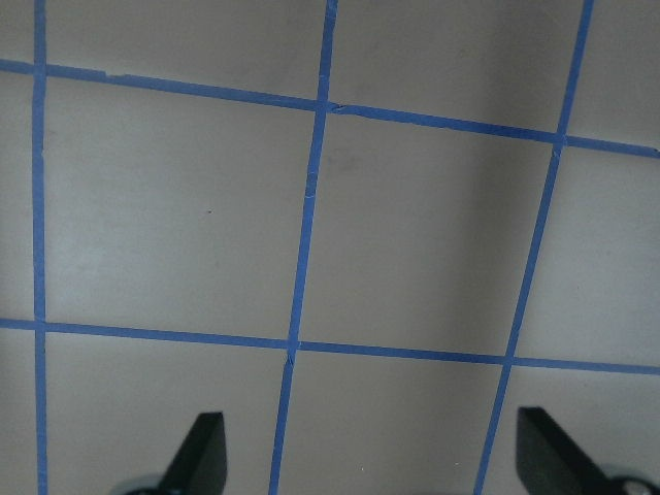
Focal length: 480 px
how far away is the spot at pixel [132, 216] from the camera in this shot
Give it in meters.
0.443 m
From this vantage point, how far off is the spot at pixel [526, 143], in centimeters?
46.8 cm
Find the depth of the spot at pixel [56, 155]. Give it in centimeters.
42.4 cm
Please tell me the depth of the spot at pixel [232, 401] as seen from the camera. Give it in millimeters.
494 mm
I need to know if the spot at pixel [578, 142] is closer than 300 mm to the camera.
no
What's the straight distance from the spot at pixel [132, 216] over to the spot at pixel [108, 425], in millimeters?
218 mm
